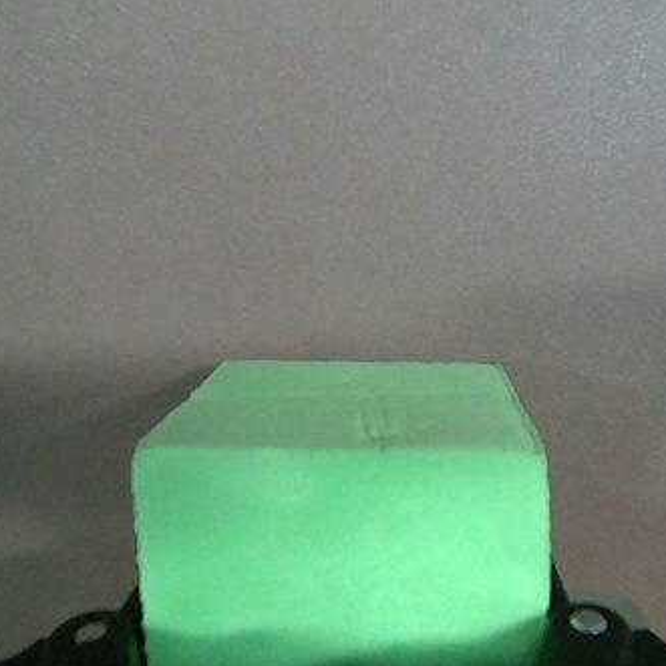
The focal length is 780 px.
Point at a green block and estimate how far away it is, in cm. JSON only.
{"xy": [341, 518], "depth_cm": 10.5}
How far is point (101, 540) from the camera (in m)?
0.182
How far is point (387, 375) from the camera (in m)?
0.160
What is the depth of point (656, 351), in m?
0.183
